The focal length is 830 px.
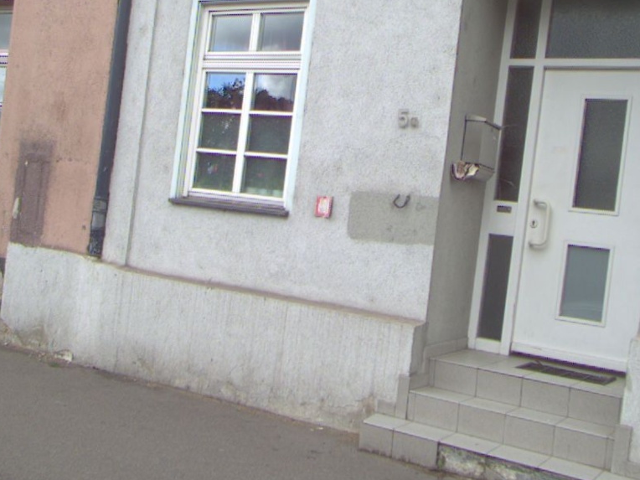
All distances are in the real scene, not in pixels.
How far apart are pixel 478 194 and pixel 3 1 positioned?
4.94 meters

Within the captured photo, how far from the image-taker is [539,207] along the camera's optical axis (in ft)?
20.6

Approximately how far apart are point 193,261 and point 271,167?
98 cm

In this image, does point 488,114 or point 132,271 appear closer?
point 488,114

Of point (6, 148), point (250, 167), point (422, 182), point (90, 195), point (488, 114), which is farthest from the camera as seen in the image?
point (6, 148)

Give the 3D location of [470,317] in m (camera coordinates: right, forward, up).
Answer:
(1.15, 6.37, -0.57)

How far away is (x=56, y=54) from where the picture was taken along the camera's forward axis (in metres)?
7.47

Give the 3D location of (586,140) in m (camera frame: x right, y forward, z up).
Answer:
(1.99, 6.22, 0.72)

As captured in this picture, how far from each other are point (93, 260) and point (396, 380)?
119 inches

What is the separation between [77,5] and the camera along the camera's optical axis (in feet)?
24.2

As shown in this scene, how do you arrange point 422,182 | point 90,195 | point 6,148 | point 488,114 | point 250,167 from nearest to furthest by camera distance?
point 422,182 < point 488,114 < point 250,167 < point 90,195 < point 6,148

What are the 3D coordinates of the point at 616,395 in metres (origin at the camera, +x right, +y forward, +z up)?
(1.95, 5.53, -0.99)

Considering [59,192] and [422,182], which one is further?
[59,192]

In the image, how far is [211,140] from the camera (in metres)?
7.06

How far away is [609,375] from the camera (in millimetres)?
5875

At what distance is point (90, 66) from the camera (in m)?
7.23

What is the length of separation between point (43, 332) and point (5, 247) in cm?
96

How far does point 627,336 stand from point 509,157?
171 cm

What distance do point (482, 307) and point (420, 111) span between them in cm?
159

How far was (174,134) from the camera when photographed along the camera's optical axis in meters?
6.89

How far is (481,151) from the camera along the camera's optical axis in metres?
5.84

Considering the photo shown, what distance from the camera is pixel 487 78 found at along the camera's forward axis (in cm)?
616
